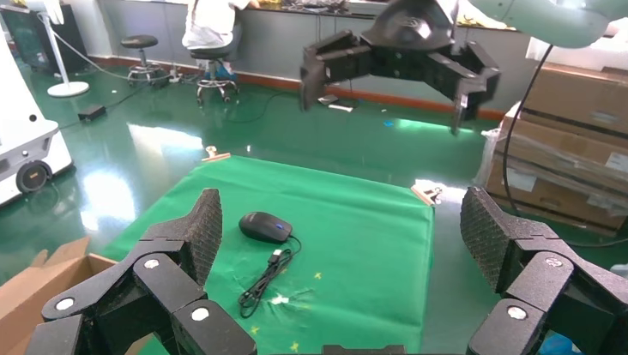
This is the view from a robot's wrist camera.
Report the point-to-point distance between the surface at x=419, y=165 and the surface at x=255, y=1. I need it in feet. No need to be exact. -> ~7 feet
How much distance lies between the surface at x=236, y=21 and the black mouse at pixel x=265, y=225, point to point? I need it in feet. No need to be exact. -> ~10 feet
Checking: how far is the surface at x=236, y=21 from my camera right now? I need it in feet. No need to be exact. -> ~11 feet
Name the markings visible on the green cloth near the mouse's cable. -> Small yellow star- or cross-like marks
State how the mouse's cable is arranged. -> Bundled up
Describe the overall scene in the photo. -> A green cloth-covered work surface holds a black computer mouse with its cable bundled up, and dark gripper fingers reach in from the lower corners. Another dark gripper hangs from a pale robot arm above. Behind it is a workshop with a shiny green floor, cardboard boxes on the right, and a person in white on a stool near a bench.
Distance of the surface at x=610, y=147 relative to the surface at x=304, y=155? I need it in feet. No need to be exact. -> ~5 feet
